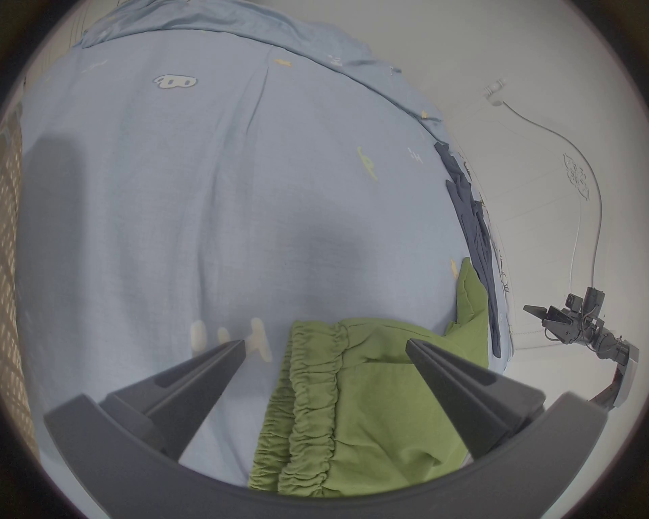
Quick one: depth of the spot at (424, 317)?

~17.5 centimetres.

Estimate the distance from the camera to the spot at (264, 322).

~9.4 centimetres.

Ranking the spot at (419, 195) and the spot at (216, 122) by distance from the camera, which comes out farther?

The spot at (419, 195).

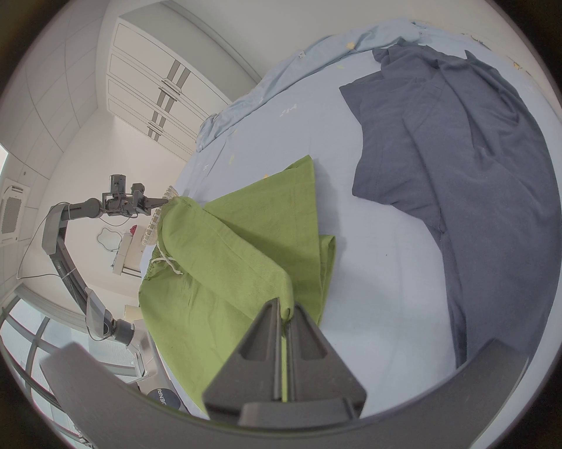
Quick one: depth of the spot at (380, 148)?

~13.0 centimetres.

Estimate the distance from the camera to the spot at (318, 174).

~17.7 centimetres.

Ranking the spot at (263, 188) and the spot at (297, 181) by distance from the camera, which comes out farther?

The spot at (263, 188).

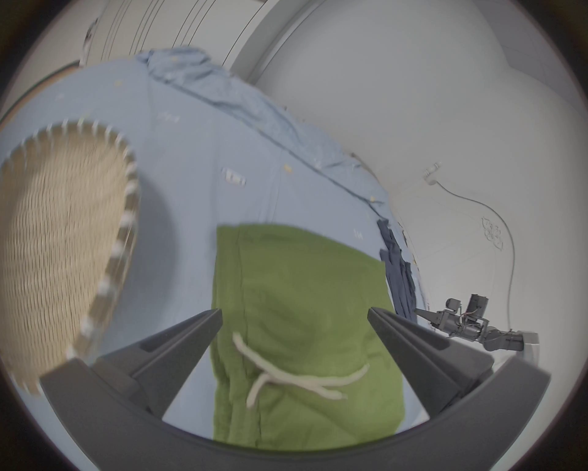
Quick one: depth of the spot at (423, 222)?

~93.1 centimetres.

Estimate the distance from the camera to the spot at (342, 198).

~57.4 centimetres.

Ranking the spot at (373, 368) and the spot at (216, 248) by distance from the camera, which comes out farther?

The spot at (373, 368).

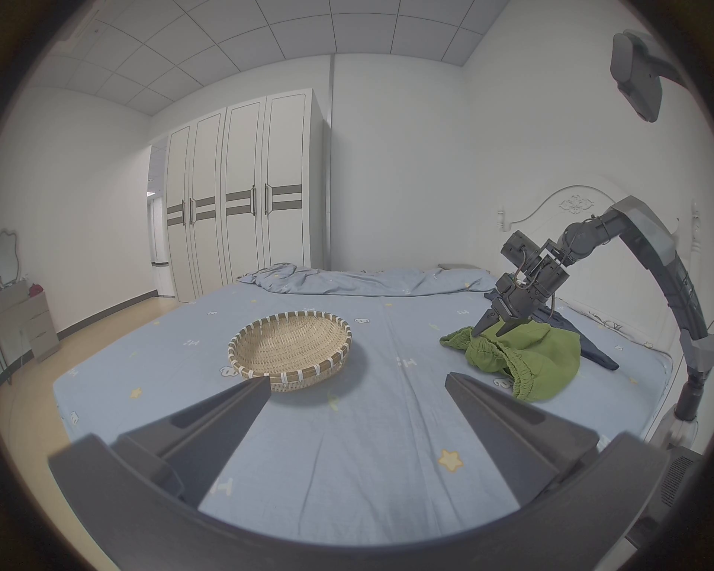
Quick one: depth of the spot at (423, 286)?

~95.6 centimetres.

Estimate the distance from the camera to the spot at (317, 278).

~104.4 centimetres.

Ranking the spot at (388, 360) and the spot at (361, 449) by distance from the camera, which comes out farther?

The spot at (388, 360).

